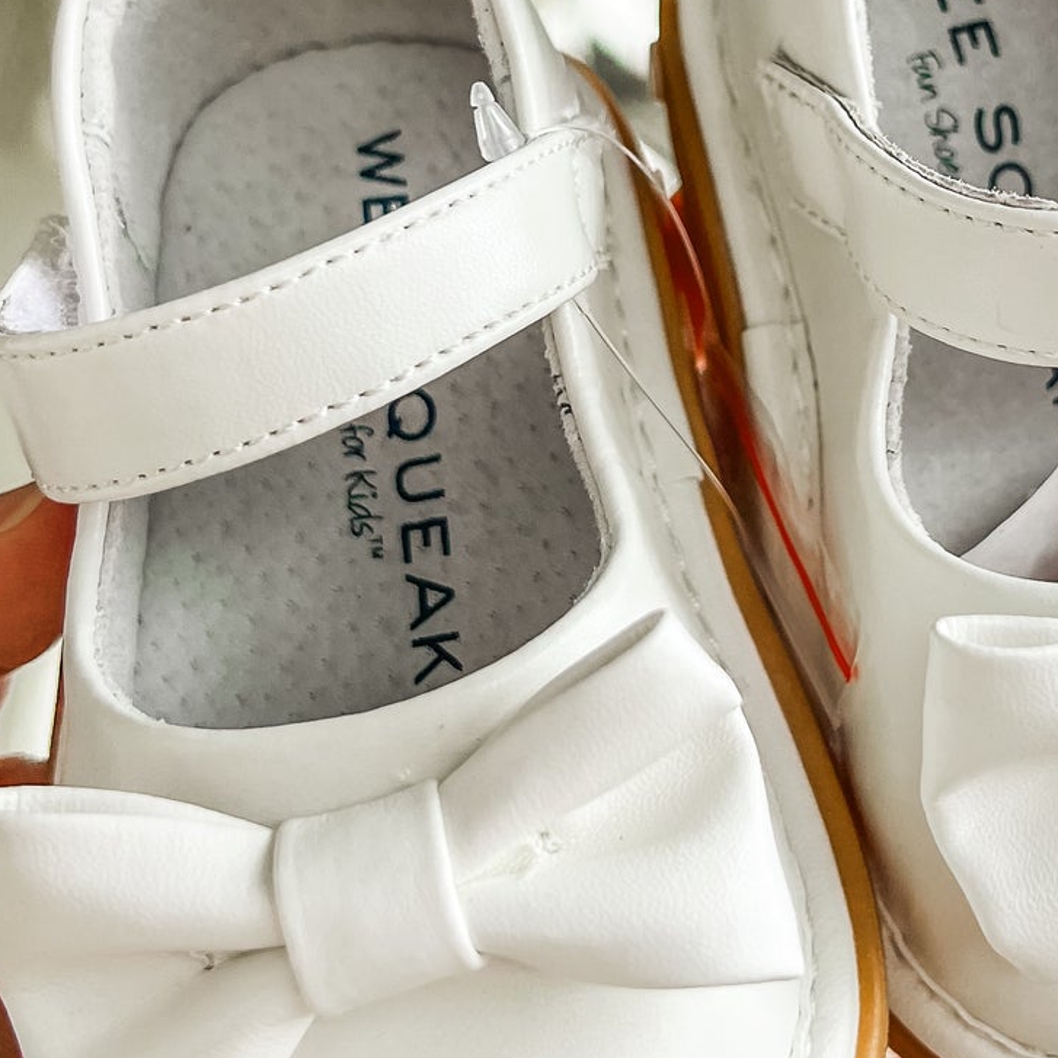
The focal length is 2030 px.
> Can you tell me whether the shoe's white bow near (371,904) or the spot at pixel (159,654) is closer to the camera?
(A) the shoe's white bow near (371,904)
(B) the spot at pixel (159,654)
(A) the shoe's white bow near (371,904)
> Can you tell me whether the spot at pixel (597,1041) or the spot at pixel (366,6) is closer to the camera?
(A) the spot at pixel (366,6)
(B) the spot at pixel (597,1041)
(B) the spot at pixel (597,1041)
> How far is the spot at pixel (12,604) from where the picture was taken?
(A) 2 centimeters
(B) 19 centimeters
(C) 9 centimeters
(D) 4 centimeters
(B) 19 centimeters
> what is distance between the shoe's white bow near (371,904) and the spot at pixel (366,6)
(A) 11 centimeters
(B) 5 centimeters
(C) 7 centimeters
(A) 11 centimeters
